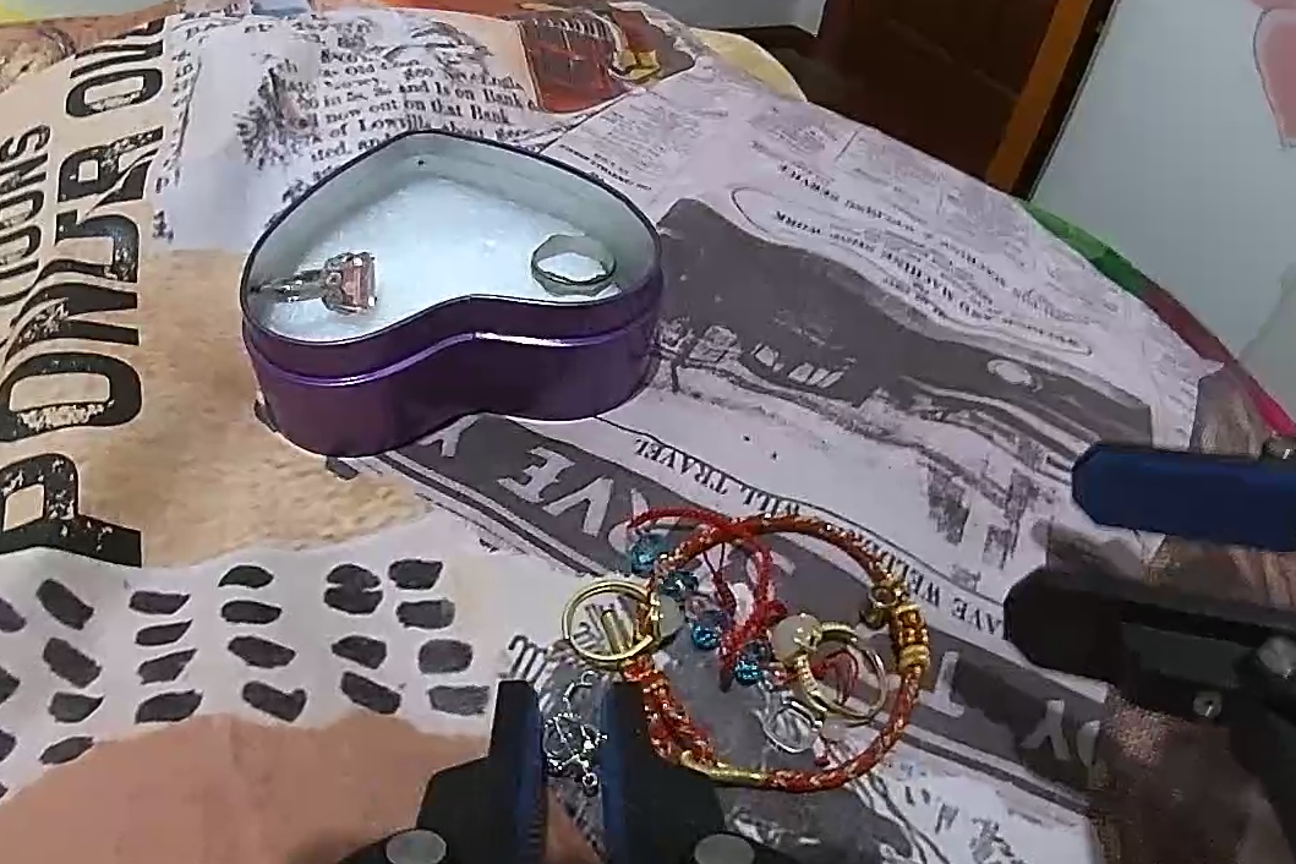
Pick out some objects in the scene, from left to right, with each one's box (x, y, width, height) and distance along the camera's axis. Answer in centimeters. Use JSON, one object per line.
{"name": "purple heart-shaped tin", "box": [240, 131, 422, 324], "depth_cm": 17.5}
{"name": "silver ring", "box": [250, 251, 128, 64], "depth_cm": 16.7}
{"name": "silver ring", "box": [530, 234, 87, 62], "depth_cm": 18.1}
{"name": "silver chain", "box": [542, 666, 63, 129], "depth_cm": 12.6}
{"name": "gold ring", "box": [562, 578, 98, 91], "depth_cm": 14.0}
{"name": "yellow cloth", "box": [691, 28, 115, 71], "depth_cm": 47.7}
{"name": "silver ring", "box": [760, 698, 60, 58], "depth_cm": 13.0}

